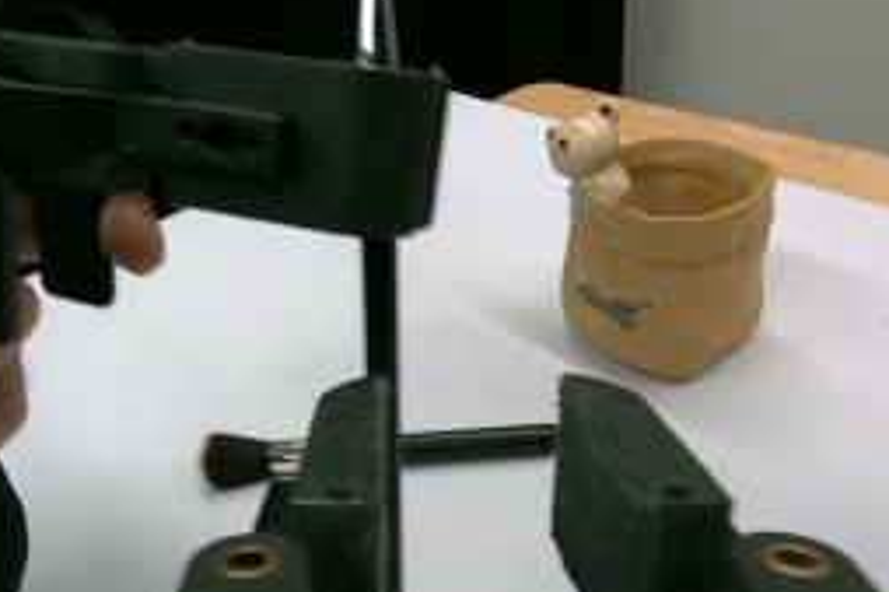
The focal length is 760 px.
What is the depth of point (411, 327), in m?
0.386
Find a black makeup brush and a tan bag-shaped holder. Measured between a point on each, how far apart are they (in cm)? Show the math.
Black makeup brush: at (246, 460), depth ≈ 31.4 cm
Tan bag-shaped holder: at (663, 260), depth ≈ 28.5 cm
Gap in the image plane ≈ 18.0 cm
Depth gap = 31.4 - 28.5 = 2.9 cm
Straight-line distance = sqrt(gap in the image plane^2 + depth gap^2) = sqrt(18.0^2 + 2.9^2) = 18.2 cm
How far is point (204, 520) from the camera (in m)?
0.307
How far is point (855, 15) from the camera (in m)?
1.258
